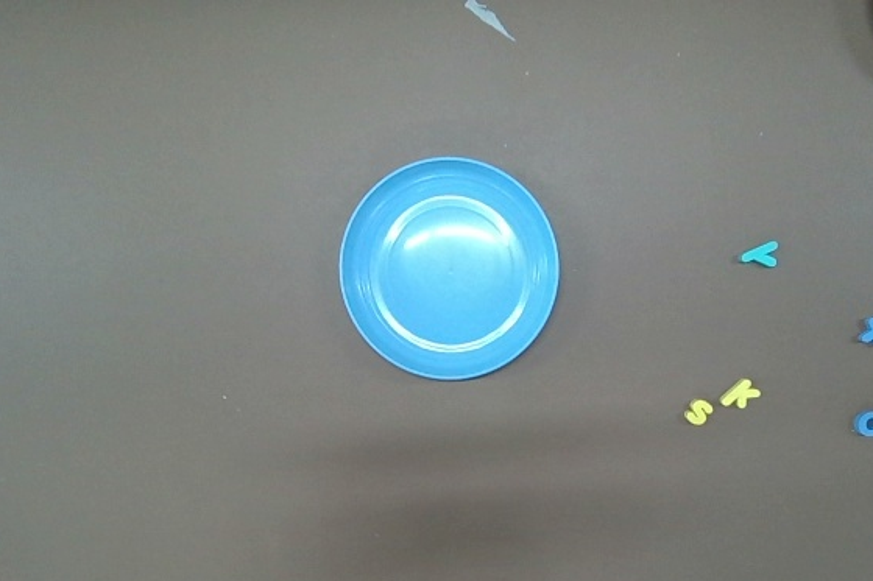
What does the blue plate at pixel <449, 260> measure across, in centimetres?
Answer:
approx. 19.8 cm
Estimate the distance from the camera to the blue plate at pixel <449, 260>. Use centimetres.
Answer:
approx. 56.0 cm
